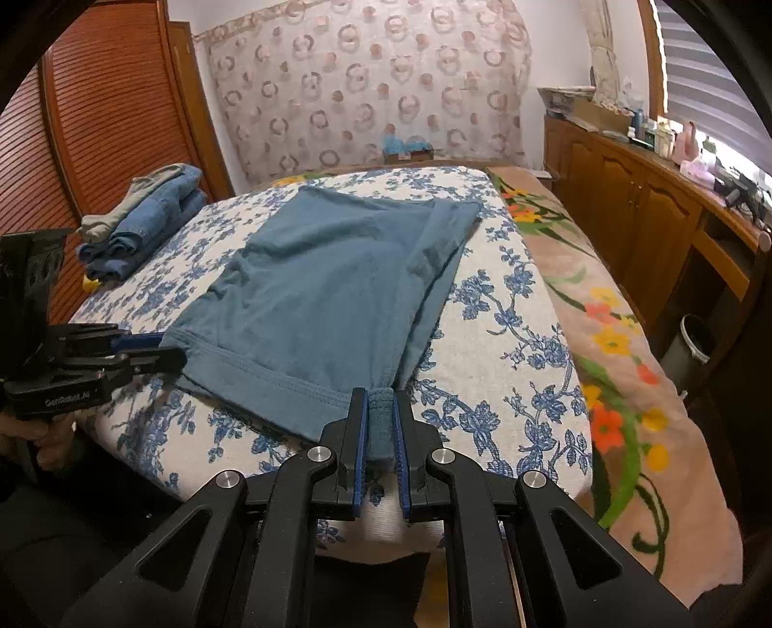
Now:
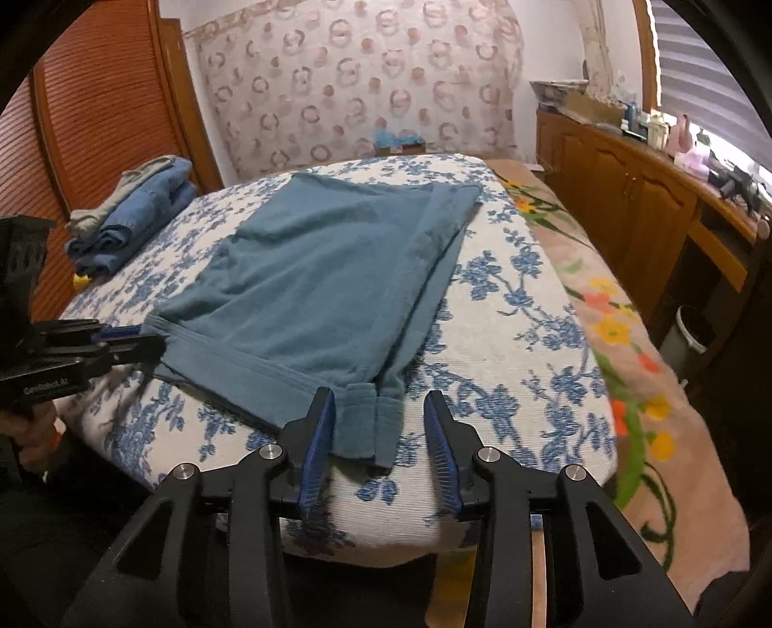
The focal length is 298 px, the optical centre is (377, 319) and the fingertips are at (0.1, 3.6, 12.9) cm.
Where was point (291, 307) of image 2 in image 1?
[300, 322]
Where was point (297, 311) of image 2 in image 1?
[307, 326]
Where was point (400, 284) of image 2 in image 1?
[401, 301]
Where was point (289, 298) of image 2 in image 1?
[298, 313]
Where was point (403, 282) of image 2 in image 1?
[403, 300]
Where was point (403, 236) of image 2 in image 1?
[404, 253]
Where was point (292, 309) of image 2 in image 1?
[302, 324]
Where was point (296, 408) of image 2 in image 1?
[316, 419]
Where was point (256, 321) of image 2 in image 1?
[271, 336]
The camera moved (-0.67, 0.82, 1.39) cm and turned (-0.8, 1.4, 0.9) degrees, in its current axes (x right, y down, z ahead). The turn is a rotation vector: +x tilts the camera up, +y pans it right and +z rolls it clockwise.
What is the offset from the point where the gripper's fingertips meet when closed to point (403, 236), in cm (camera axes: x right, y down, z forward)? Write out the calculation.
Match in image 1: (404, 253)
Lens distortion: too large to triangulate
Estimated depth ≈ 21.9 cm
Right of the camera ≈ 1.9 cm
Down from the camera ≈ -6.3 cm
From the fingertips = (right, down, depth) − fingertips = (1.9, -6.3, 21.9) − (0.1, 3.6, 12.9) = (1.8, -9.9, 9.0) cm
Between the fingers? no
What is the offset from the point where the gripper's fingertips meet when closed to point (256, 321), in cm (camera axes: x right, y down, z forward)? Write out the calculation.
Match in image 1: (271, 336)
Lens distortion: too large to triangulate
Estimated depth ≈ 17.2 cm
Right of the camera ≈ -7.4 cm
Down from the camera ≈ 0.1 cm
From the fingertips = (right, down, depth) − fingertips = (-7.4, 0.1, 17.2) − (0.1, 3.6, 12.9) = (-7.5, -3.5, 4.3) cm
Between the fingers? no
